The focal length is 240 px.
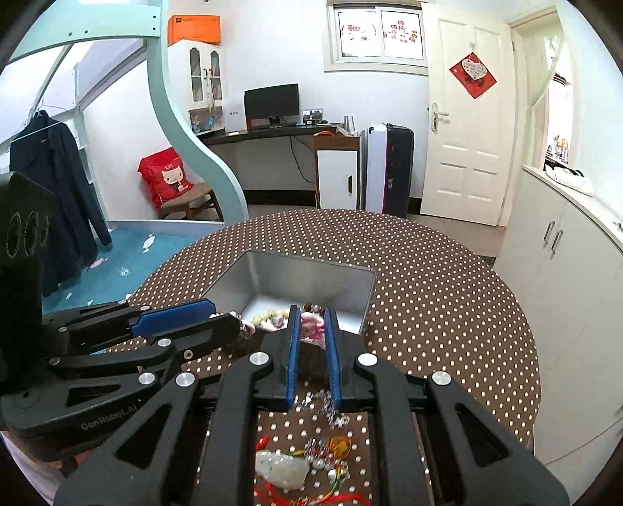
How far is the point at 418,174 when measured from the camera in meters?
1.904

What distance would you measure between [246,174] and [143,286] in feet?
7.448

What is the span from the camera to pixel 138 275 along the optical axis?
2.588 ft

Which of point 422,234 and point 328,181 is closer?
point 422,234

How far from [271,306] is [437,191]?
2051 millimetres

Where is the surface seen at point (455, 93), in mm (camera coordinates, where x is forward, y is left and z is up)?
(1341, -1152, 1275)

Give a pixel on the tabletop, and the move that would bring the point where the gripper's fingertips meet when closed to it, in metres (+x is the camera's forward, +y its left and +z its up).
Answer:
(447, 311), offset (0.120, -0.162, -0.033)

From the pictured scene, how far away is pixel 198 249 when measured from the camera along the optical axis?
1.311ft

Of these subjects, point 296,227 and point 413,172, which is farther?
point 413,172

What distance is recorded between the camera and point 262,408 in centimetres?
6.4

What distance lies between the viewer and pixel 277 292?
0.281m

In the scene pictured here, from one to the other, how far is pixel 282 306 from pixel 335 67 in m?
2.134

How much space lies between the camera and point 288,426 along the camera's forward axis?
16.2 centimetres

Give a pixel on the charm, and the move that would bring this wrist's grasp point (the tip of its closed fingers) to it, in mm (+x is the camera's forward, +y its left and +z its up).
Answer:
[311, 326], offset (13, 1, -8)

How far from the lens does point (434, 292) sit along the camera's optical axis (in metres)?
0.278

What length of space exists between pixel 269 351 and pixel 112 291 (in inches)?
39.53

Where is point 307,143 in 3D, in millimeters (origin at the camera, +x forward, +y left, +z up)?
(2037, 36, 1006)

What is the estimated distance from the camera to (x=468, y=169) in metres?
1.651

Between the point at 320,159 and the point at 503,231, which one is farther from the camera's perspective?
the point at 503,231
